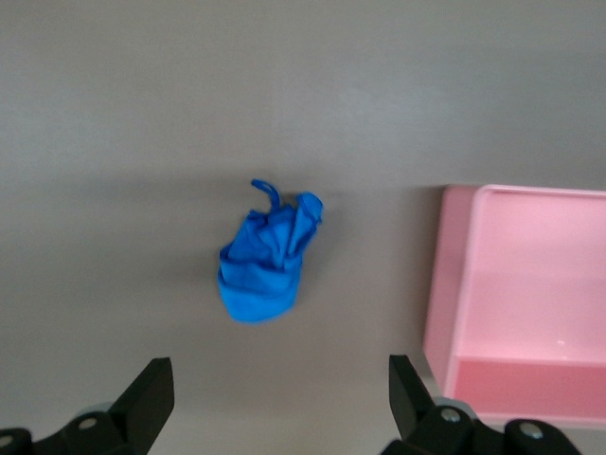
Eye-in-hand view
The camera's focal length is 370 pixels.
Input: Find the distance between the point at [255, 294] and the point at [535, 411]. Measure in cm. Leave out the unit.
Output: 32.7
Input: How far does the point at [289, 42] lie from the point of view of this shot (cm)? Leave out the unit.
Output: 38.5
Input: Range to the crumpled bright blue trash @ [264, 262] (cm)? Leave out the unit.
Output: 40.2
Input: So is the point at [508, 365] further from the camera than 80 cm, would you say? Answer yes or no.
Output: no
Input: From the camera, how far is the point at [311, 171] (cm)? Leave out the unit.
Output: 41.4
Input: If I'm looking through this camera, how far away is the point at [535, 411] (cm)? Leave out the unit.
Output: 38.9
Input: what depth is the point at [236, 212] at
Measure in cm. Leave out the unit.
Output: 42.4
